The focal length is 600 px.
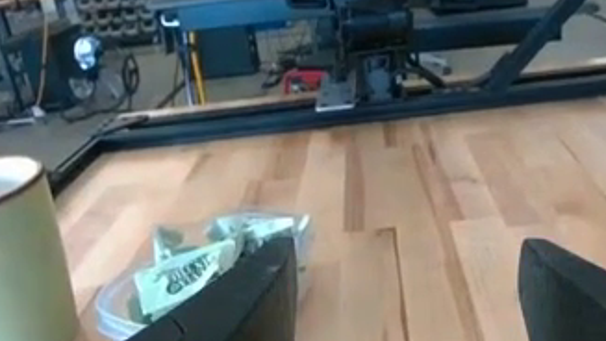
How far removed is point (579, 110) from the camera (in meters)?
0.489

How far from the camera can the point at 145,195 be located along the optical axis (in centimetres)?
47.8

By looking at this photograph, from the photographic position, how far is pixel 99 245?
1.391 ft

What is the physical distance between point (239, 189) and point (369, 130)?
0.426ft

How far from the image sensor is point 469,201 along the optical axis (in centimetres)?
39.4

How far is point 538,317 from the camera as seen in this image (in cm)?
9.3

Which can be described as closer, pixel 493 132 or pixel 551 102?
pixel 493 132

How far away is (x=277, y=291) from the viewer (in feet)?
0.285

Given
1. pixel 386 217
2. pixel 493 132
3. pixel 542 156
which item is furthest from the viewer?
pixel 493 132

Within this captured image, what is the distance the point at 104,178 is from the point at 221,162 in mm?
99

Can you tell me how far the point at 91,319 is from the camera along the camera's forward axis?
0.354 meters

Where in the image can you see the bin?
(202, 275)

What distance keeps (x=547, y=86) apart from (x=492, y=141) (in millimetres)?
119

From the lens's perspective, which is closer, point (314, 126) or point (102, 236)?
point (102, 236)

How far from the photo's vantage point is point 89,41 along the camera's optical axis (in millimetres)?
3167

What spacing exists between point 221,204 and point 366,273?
0.142 m

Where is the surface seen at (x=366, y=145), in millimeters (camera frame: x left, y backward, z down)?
(-53, -494, -21)

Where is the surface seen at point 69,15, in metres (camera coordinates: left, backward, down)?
(1.255, -3.345, -0.840)
